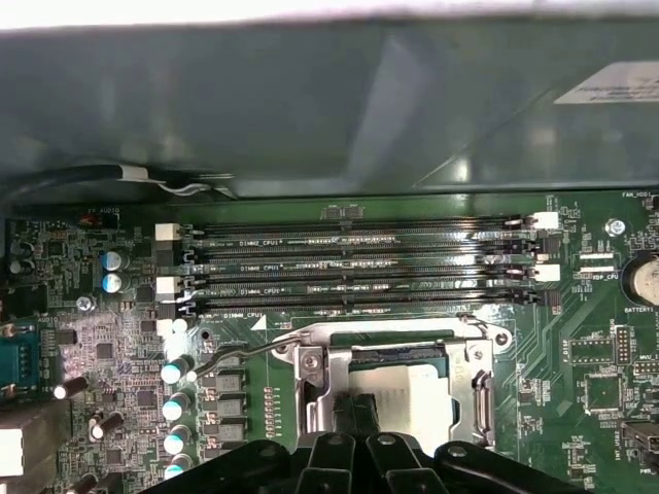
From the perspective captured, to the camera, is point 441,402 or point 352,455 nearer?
point 352,455

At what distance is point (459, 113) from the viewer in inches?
3.20

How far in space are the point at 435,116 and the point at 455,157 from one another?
3.9 cm

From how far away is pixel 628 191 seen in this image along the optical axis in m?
0.179

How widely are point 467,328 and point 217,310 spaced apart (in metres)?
0.107

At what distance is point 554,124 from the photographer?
0.088 m

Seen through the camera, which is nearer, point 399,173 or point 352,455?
point 352,455

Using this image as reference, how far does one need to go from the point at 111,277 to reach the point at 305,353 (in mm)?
85

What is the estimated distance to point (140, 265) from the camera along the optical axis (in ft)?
0.571

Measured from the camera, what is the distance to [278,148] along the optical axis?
4.33 inches

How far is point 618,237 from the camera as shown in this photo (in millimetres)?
179

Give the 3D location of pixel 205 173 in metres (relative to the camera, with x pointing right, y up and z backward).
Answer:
(-0.042, 0.027, -0.141)

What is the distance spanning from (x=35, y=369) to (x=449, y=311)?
178 mm

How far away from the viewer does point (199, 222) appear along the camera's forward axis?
6.85 inches

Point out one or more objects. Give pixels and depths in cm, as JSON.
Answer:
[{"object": "motherboard socket", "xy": [482, 383], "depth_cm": 17.2}, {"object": "cpu", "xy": [407, 391], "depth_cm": 16.8}]

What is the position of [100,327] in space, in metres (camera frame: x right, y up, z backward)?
(-0.098, -0.032, -0.173)

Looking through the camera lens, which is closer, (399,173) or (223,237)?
(399,173)

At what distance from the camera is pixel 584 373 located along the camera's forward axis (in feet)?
0.586
